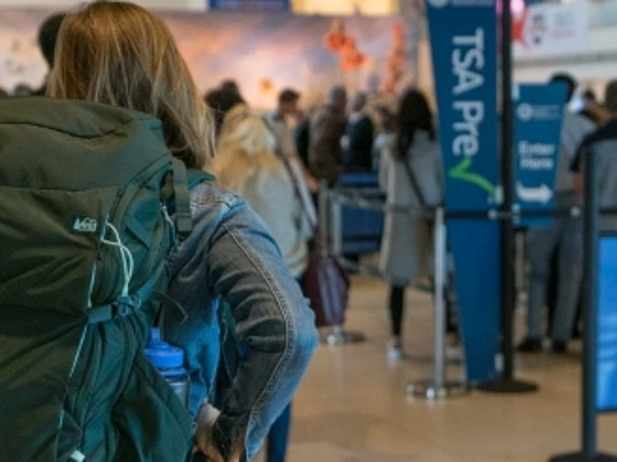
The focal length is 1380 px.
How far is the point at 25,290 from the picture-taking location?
1.60 metres

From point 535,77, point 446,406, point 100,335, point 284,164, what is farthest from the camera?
point 535,77

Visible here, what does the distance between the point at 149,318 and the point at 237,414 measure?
0.20 meters

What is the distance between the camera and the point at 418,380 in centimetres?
795

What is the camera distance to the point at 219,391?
2044 millimetres

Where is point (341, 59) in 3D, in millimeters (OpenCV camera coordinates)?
(773, -3980, 32097)

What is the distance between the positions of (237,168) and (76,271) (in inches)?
163

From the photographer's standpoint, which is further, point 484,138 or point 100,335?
point 484,138

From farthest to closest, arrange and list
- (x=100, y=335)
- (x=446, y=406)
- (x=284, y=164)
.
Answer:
(x=446, y=406)
(x=284, y=164)
(x=100, y=335)

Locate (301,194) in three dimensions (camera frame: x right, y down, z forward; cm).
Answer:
(-3, -16, 588)

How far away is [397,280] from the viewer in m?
8.25

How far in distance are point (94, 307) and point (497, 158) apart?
607 centimetres

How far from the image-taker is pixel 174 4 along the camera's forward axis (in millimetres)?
34816

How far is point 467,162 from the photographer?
750 centimetres

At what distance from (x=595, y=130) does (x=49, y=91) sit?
7.01 meters

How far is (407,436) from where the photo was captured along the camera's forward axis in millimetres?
6573

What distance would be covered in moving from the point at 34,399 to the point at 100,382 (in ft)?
0.30

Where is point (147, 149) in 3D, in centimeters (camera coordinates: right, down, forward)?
(-20, -10, 171)

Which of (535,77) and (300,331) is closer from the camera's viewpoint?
(300,331)

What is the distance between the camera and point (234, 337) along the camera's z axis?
2004 millimetres

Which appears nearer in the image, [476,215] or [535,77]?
[476,215]

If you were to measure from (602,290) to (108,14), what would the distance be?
4119 millimetres

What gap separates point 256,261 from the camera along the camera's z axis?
1.87 metres
